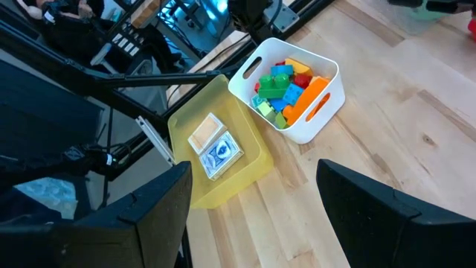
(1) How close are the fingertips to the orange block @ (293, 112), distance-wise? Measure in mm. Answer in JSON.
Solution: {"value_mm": 318}
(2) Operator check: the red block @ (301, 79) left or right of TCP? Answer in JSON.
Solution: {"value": "right"}
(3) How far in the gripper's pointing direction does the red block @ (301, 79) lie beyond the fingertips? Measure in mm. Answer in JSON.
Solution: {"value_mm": 360}
